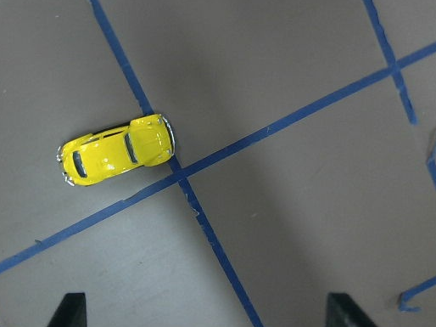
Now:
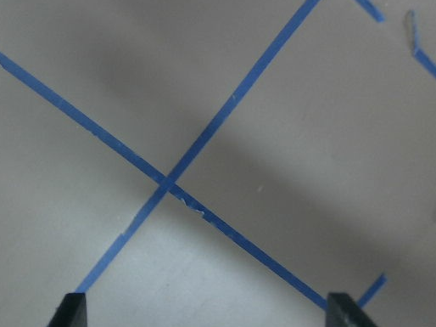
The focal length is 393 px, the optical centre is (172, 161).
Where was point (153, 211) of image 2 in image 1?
[157, 193]
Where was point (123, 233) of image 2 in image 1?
[123, 200]
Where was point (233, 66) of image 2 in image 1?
[280, 104]
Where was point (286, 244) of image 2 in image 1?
[255, 272]
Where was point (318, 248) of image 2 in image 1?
[280, 288]
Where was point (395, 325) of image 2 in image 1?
out of view
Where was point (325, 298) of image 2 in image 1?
out of view
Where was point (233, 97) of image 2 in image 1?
[269, 129]
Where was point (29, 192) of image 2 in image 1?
[62, 128]
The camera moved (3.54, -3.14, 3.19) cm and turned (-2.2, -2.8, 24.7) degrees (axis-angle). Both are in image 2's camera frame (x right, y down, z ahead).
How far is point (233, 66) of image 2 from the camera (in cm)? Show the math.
Same point in image 1: (280, 104)
Lens distortion: small
Corrected for the turn = (280, 104) rotated by (2.2, 2.8, -24.7) degrees = (263, 43)
Parallax in x = 263 − 233 = 30 px
Pixels from centre = 263 − 172 = 91 px
Depth = (focal length × move right − pixels from centre × move ahead) ÷ parallax = (393 × 3.54 − 91 × 3.19) ÷ 30 = (1391.22 − 290.29) ÷ 30 = 1100.93 ÷ 30 = 36.7 cm
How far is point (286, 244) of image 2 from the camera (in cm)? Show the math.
Same point in image 1: (255, 272)
Lens distortion: small
Corrected for the turn = (255, 272) rotated by (2.2, 2.8, -24.7) degrees = (310, 209)
Parallax in y = 209 − 244 = -35 px
Pixels from centre = 209 − 161 = 48 px
Depth = (focal length × move down − pixels from centre × move ahead) ÷ parallax = (393 × (-3.14) − 48 × 3.19) ÷ (-35) = (-1234.02 − 153.12) ÷ (-35) = -1387.14 ÷ (-35) = 39.6 cm
